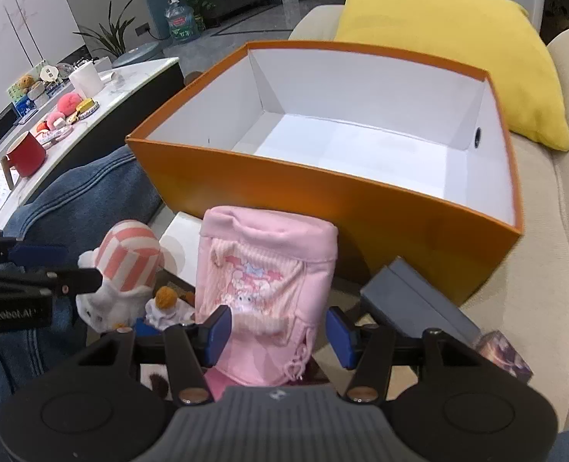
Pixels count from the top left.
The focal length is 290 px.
Length of the straight line joining the surface at (335, 248) and the surface at (514, 241)?
~9.8 centimetres

how far past the surface at (418, 292) is the surface at (457, 63), depth-wise
~6.8 centimetres

Say how far the surface at (457, 63) is from the surface at (209, 228).
~28.2 centimetres

Depth estimate for the surface at (514, 241), please.
~10.7 centimetres

Is the surface at (335, 248) further back in the scene than the surface at (167, 22)? Answer yes or no.
no

Tell me the distance from the viewpoint to the surface at (130, 265).
~19.9 centimetres

Say whether the surface at (209, 228) is located less than 10 centimetres from the camera that shot this. Answer yes or no.
no

Distance, the surface at (418, 292) to the surface at (167, 22)?
~303.1 centimetres

